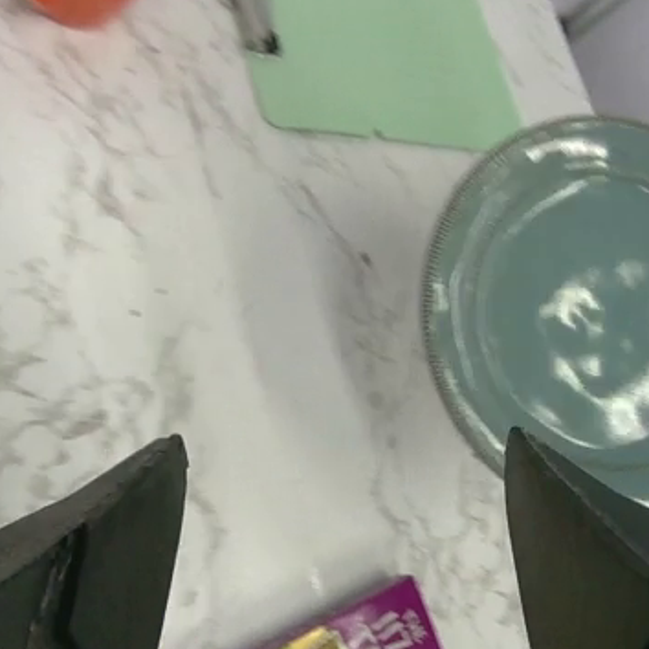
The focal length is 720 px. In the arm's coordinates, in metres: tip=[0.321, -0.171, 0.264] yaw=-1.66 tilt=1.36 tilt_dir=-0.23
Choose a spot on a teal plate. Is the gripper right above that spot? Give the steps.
Teal plate: at (580, 246)
Spot straight below the gripper: (59, 590)
Gap right in the image ≈ 0.213 m
Gap up in the image ≈ 0.181 m
Image right, in the arm's axes = (cos(yaw), sin(yaw)) = (cos(-1.66), sin(-1.66)) = (-0.089, -0.996)
Image up, in the arm's axes = (-sin(yaw), cos(yaw)) = (0.996, -0.089)
Move = gap right · image right + gap up · image up = 0.213 · (-0.089, -0.996) + 0.181 · (0.996, -0.089) = (0.161, -0.228) m
Goal = tip + move = (0.321, -0.171) + (0.161, -0.228) = (0.482, -0.399) m
Distance to move = √(0.161² + (-0.228)²) = 0.279 m
Lined up (within 0.02 m)? 0.279 ≥ 0.02, so no
